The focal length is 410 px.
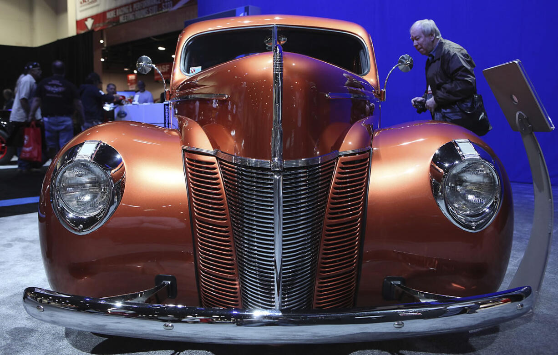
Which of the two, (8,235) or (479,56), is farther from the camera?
(479,56)

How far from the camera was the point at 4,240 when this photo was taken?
3.10 metres

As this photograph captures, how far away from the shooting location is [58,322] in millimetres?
1165

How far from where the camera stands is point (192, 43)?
254 cm

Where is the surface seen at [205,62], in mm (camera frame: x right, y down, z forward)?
(-454, -718, 2541)

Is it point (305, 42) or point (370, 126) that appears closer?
point (370, 126)

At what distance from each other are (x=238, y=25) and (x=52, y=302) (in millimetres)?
1935

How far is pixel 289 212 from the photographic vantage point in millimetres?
1362

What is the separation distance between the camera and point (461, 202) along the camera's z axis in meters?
1.42

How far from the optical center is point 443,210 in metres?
1.42

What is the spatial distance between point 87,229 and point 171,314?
493 millimetres

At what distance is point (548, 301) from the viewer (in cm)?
207

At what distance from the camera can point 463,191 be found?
1426 millimetres

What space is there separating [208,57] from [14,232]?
2216mm

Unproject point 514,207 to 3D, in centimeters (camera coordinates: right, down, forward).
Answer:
(237, 30, 411)

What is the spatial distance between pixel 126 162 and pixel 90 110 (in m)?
5.48

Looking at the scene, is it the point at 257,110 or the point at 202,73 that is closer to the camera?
the point at 257,110

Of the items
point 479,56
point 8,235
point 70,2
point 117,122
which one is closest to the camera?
point 117,122

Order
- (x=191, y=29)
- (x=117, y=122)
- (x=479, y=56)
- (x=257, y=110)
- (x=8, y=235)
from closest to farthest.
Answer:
(x=257, y=110) < (x=117, y=122) < (x=191, y=29) < (x=8, y=235) < (x=479, y=56)

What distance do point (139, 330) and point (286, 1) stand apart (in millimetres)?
6632

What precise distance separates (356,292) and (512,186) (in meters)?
4.96

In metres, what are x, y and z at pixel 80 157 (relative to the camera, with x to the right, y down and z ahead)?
(-0.68, -0.07, 1.41)

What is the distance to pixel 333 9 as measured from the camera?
21.0 ft
